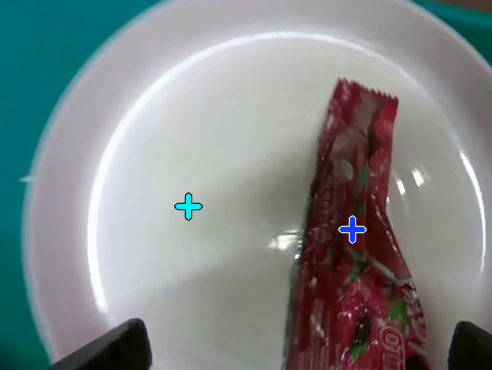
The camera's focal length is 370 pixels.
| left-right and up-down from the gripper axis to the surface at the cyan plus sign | left 0.045 metres, up 0.007 metres |
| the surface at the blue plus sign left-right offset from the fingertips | right 0.018 metres |
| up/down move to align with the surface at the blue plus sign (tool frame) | up 0.013 metres |
